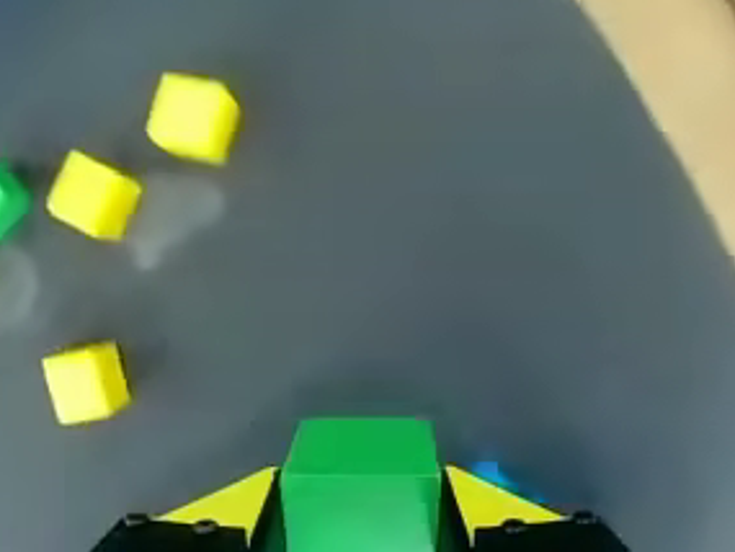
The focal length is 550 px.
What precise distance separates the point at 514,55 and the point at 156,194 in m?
0.195

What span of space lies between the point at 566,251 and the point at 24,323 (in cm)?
28.8

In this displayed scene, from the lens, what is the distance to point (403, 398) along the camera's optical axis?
0.849 feet

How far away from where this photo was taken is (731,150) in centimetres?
102.2

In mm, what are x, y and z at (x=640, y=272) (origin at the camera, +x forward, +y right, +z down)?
(261, 143, -2)

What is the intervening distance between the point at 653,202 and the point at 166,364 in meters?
0.265

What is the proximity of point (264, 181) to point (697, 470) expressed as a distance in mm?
291

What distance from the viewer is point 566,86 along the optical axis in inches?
10.21

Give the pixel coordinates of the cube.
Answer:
(359, 504)

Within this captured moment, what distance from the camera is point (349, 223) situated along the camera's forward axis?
0.845 ft

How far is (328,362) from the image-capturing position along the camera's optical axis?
258mm

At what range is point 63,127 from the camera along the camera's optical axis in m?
0.254

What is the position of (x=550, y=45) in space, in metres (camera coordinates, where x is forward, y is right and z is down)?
(0.259, 0.096, -0.123)

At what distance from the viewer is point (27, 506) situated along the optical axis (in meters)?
0.254

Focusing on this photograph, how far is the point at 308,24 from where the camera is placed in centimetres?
25.6
